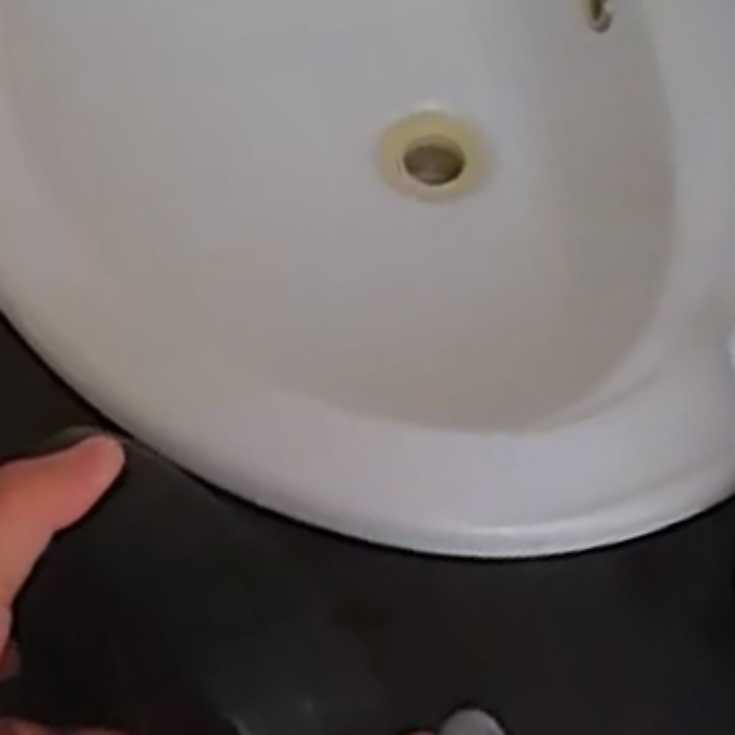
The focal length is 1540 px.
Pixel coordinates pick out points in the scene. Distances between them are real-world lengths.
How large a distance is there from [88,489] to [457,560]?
0.217 metres

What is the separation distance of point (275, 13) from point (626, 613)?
365 mm

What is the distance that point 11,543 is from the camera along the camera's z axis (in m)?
0.371

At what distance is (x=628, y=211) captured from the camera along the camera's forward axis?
0.710 metres

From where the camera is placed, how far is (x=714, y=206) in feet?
2.210

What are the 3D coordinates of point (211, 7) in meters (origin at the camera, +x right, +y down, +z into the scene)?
(-0.078, -0.180, 0.761)

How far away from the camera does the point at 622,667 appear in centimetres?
55.6

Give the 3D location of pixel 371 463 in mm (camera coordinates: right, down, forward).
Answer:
(2, 35, 579)

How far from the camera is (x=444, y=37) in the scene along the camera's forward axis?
2.521 feet

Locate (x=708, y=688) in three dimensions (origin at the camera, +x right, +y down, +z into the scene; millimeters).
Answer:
(120, 112, 548)

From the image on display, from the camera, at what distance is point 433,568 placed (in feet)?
1.871

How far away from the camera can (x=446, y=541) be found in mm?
571

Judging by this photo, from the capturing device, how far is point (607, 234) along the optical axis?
708mm

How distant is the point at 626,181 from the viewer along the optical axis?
71.7 cm

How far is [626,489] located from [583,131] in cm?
23.2
